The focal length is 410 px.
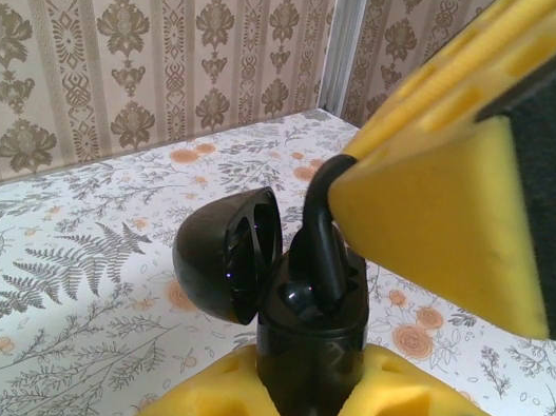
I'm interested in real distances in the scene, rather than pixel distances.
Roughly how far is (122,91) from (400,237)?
597 mm

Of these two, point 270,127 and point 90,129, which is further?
point 270,127

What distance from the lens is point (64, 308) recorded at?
37.0 cm

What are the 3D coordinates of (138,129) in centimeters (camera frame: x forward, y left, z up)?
(63.4, 20.9, 11.9)

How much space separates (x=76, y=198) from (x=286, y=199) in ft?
0.841

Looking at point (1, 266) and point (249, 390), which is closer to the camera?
point (249, 390)

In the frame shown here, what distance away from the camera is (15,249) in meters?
0.422

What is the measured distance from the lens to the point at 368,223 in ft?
0.237

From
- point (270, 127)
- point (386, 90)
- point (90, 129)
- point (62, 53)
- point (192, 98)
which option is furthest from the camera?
point (386, 90)

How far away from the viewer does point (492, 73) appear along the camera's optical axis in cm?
6.0

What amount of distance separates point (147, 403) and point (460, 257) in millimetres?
312

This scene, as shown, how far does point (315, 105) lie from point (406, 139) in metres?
0.849

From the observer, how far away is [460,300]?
0.209 ft

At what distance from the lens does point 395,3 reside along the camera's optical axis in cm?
72.5

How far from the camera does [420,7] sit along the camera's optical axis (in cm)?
69.3

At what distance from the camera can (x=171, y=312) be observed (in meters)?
0.380

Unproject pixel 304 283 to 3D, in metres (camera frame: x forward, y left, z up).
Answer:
(0.080, -0.005, -0.015)
